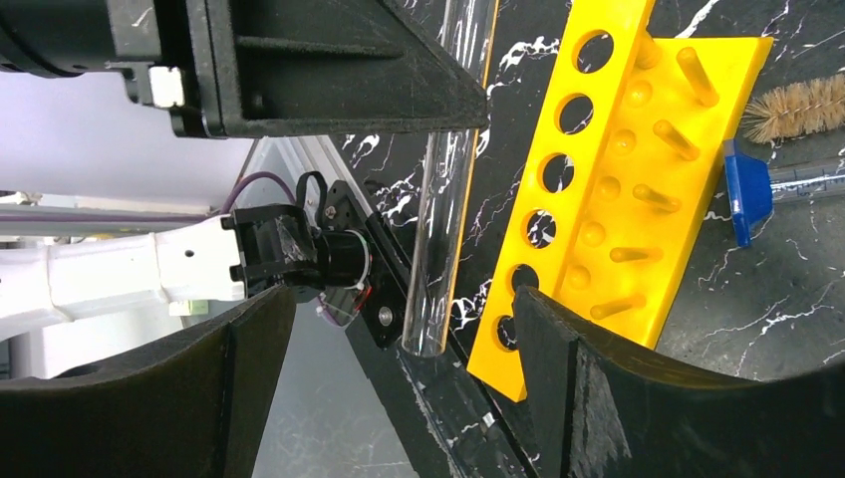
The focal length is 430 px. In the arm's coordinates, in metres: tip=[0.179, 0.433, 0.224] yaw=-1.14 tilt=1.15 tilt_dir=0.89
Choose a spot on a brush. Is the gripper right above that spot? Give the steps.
Brush: pixel (796, 110)
Spot straight below the gripper: (434, 293)
Error right in the image ≈ 0.100 m
Error up in the image ≈ 0.091 m
Image right, in the arm's axes = (cos(yaw), sin(yaw)) = (cos(-1.14), sin(-1.14)) = (0.418, -0.909)
Image up, in the arm's axes = (-sin(yaw), cos(yaw)) = (0.909, 0.418)
Move = error right × image right + error up × image up = 0.100 × (0.418, -0.909) + 0.091 × (0.909, 0.418) = (0.125, -0.053) m
New position = tip + move = (0.179, 0.433) + (0.125, -0.053) = (0.304, 0.380) m
Distance to move = √(0.125² + (-0.053)²) = 0.136 m
Lined up (within 0.02 m)? 0.136 ≥ 0.02, so no
